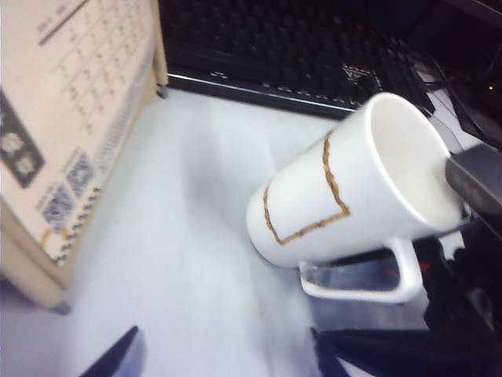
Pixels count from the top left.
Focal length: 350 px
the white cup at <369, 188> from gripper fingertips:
10 centimetres.
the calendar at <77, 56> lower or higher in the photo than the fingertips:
Higher.
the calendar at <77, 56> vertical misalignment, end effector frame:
Up 5 centimetres.
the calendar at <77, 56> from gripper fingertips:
14 centimetres.
